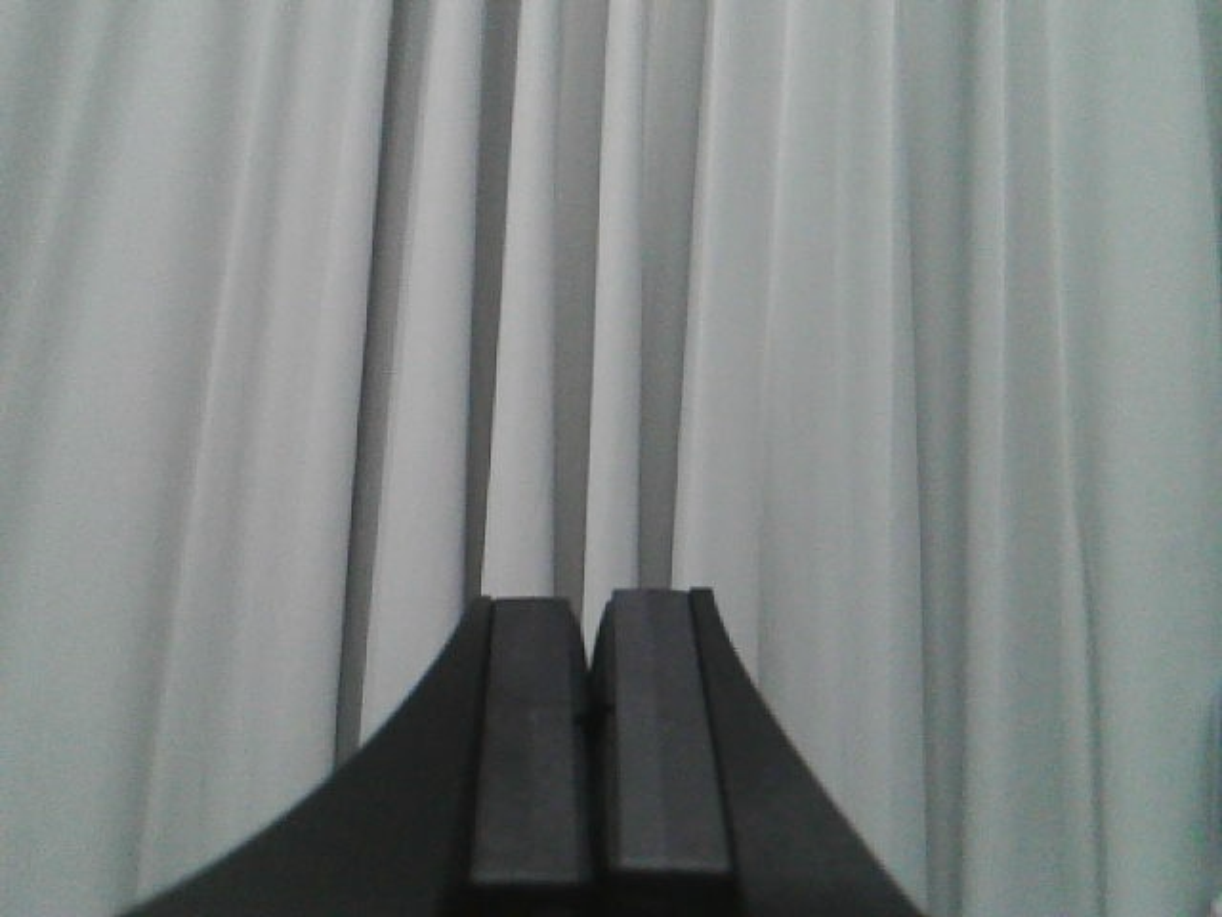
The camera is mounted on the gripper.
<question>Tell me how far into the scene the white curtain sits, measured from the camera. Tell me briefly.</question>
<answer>81.9 centimeters.</answer>
